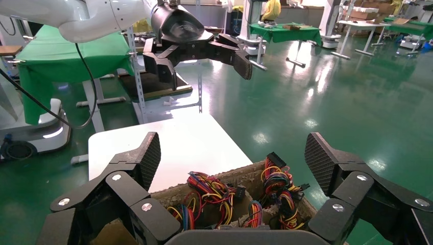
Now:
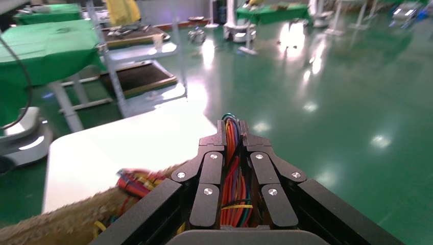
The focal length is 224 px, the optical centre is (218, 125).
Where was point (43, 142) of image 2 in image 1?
[62, 133]
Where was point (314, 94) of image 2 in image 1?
[316, 111]
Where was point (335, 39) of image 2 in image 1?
[342, 61]
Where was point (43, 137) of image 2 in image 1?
[62, 128]
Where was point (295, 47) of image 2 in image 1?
[303, 65]
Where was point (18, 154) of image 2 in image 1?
[39, 141]
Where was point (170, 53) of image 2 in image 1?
[191, 64]
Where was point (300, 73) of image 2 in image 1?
[305, 91]
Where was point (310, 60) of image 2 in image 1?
[316, 80]
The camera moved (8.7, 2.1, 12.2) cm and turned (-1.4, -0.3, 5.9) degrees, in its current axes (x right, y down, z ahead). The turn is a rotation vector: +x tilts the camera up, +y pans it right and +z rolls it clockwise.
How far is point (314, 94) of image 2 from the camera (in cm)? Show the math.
Match in image 1: (316, 111)
Lens distortion: small
Corrected for the turn = (316, 111) rotated by (1.4, 0.3, -5.9) degrees = (315, 95)
Shift in x = 315 - 314 = 1 px, too small to triangulate
Depth by eye ~ 243.6 cm
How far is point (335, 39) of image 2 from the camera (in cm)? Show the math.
Match in image 1: (342, 61)
Lens distortion: small
Corrected for the turn = (342, 61) rotated by (1.4, 0.3, -5.9) degrees = (337, 42)
Shift in y = 42 - 39 = 3 px, too small to triangulate
Depth by eye ~ 409.0 cm
